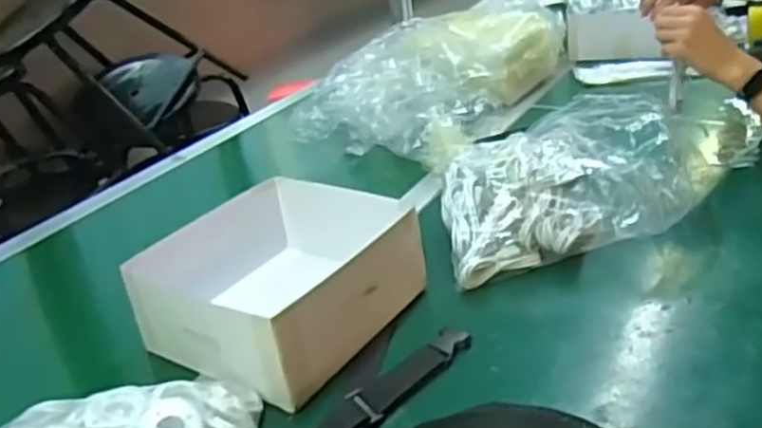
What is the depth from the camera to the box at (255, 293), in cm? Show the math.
Edges: (120, 274), (427, 274)
True size across the view ≈ 30.2 cm
Apparent size = 427 - 120 = 307 px
Focal length ≈ 720 px
Distance from the camera = focal length * true size / apparent size = 720 * 30.2 / 307 = 70.8 cm
